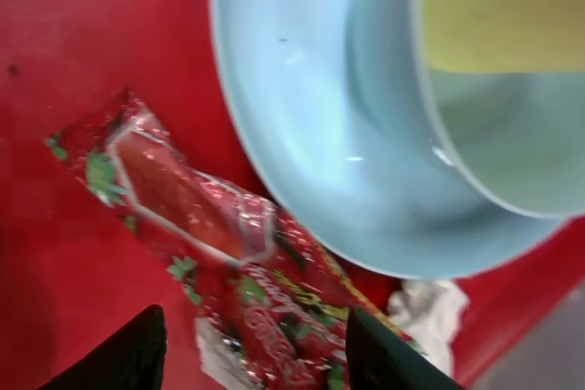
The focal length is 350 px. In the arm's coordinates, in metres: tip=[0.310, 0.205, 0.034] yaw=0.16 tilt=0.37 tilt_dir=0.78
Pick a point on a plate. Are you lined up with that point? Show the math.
Plate: pixel (373, 194)
Going straight down, the gripper lands at: (234, 285)
Gap right in the image ≈ 0.061 m
Gap up in the image ≈ 0.024 m
Image right, in the arm's axes = (cos(yaw), sin(yaw)) = (cos(0.16), sin(0.16)) = (0.987, 0.159)
Image up, in the arm's axes = (-sin(yaw), cos(yaw)) = (-0.159, 0.987)
Move = gap right × image right + gap up × image up = 0.061 × (0.987, 0.159) + 0.024 × (-0.159, 0.987) = (0.056, 0.033) m
Target = tip + move = (0.310, 0.205) + (0.056, 0.033) = (0.366, 0.238) m
Length of the move = √(0.056² + 0.033²) = 0.065 m
Lined up (within 0.02 m)? 0.065 ≥ 0.02, so no
